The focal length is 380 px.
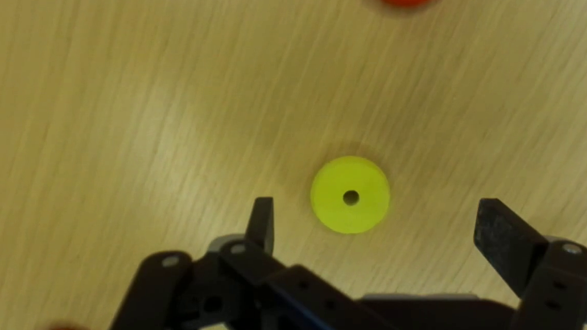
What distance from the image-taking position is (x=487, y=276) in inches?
7.52

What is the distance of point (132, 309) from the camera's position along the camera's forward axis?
90 millimetres

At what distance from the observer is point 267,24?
16.3cm

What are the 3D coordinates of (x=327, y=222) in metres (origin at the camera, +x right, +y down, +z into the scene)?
(0.016, 0.027, 0.176)

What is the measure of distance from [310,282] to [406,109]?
0.106 metres

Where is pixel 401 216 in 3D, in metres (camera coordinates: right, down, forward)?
(0.053, 0.025, 0.185)

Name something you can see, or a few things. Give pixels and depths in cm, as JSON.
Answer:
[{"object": "yellow tile", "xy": [351, 215], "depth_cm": 17.5}]

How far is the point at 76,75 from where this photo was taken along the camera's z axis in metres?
0.175

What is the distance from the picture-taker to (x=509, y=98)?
16.7 centimetres

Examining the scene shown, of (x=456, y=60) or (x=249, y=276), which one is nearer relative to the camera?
(x=249, y=276)

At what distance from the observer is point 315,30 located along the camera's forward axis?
0.163 m

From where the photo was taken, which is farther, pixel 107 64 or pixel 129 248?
pixel 129 248

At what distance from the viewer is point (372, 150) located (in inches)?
6.96

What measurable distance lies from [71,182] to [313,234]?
12.1 cm

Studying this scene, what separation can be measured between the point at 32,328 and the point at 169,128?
141mm

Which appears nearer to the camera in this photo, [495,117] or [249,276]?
[249,276]

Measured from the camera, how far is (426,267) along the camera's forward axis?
0.192 m

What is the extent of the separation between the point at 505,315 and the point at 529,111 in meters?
0.115
